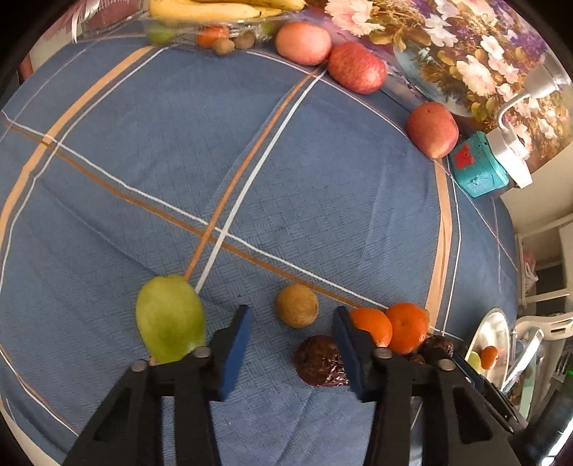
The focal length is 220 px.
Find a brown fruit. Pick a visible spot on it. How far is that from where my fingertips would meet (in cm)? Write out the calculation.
Where the fingertips would meet: pixel (289, 309), depth ≈ 13.1 cm
Brown fruit: pixel (297, 305), depth ≈ 12.0 cm
Forward = object depth − fingertip depth = 12.0 − 13.1 = -1.1 cm
Right of the fingertips ≈ 0.4 cm
Down from the fingertips ≈ -0.5 cm
Distance = √(forward² + right² + down²) = √((-1.1)² + 0.4² + (-0.5)²) = 1.3 cm
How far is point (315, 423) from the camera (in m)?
0.124
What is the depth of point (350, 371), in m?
0.080
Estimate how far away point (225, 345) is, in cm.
8.1
